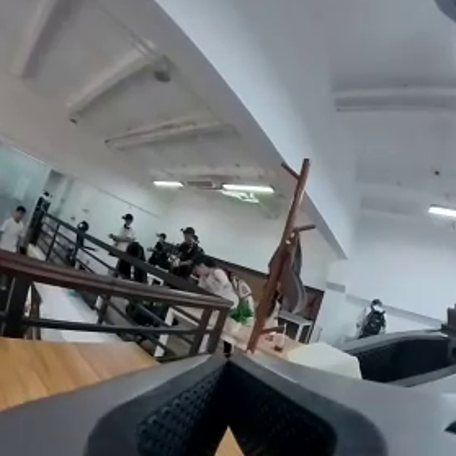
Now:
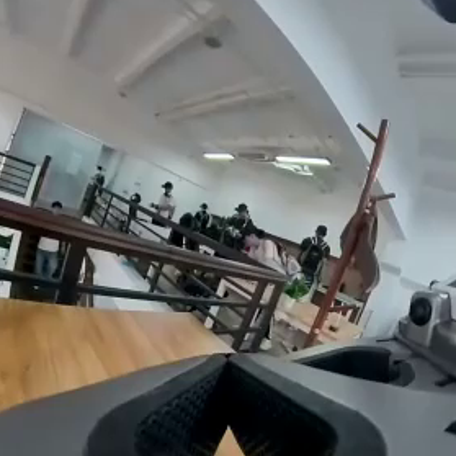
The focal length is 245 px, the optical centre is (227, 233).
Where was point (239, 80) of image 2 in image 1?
[187, 112]
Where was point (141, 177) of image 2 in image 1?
[89, 204]
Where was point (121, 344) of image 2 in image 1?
[67, 374]
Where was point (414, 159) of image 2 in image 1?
[351, 185]
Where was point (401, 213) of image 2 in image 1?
[341, 235]
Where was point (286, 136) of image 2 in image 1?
[233, 165]
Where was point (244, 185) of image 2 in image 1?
[193, 212]
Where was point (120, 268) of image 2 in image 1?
[67, 301]
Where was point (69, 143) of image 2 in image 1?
[17, 166]
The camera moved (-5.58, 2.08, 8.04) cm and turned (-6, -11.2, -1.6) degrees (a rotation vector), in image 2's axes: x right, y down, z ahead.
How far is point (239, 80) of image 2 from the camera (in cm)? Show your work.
In image 1: (187, 112)
Lens distortion: too large to triangulate
Depth by eye ≈ 346.4 cm
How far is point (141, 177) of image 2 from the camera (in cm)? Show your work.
In image 1: (89, 204)
Lens distortion: too large to triangulate
Depth by eye ≈ 573.6 cm
